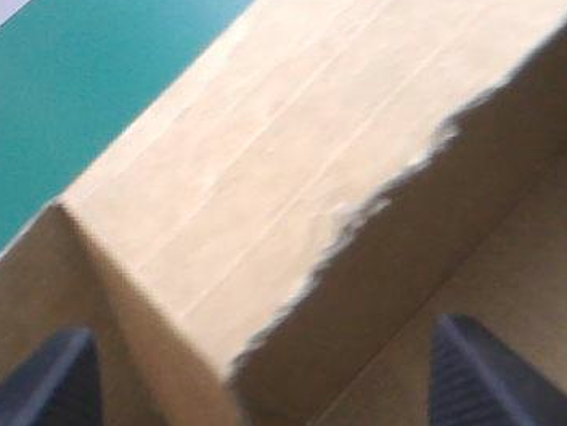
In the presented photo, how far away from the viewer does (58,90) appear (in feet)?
1.878

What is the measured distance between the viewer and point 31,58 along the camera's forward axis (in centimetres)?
59.9

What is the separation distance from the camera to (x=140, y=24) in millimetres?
560

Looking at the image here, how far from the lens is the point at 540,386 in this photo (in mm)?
96

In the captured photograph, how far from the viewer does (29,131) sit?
569 mm

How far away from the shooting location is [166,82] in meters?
0.529

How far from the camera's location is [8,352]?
21.3cm

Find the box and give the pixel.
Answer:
(391,98)

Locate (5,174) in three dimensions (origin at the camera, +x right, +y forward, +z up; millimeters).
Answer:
(-199, 564, 28)

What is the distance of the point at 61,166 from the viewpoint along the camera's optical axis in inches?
21.37
